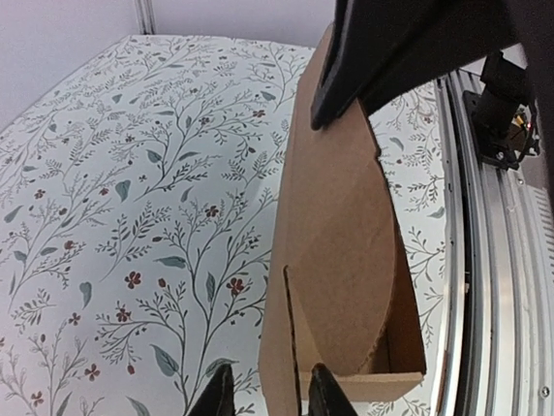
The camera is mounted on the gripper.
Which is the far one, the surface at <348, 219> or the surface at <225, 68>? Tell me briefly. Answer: The surface at <225, 68> is further away.
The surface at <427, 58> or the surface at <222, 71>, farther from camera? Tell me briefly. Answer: That would be the surface at <222, 71>.
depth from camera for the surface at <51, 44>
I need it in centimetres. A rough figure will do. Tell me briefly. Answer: 49 cm.
